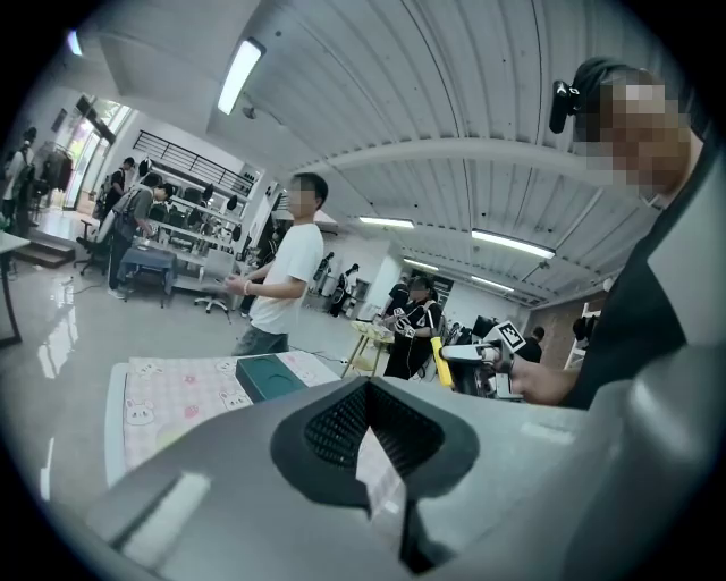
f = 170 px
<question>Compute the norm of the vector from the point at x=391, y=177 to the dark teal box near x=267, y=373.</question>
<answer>about 2.75 m</answer>
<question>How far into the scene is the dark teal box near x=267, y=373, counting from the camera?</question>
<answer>about 0.46 m</answer>
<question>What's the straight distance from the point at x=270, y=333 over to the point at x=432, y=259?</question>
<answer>about 4.76 m</answer>
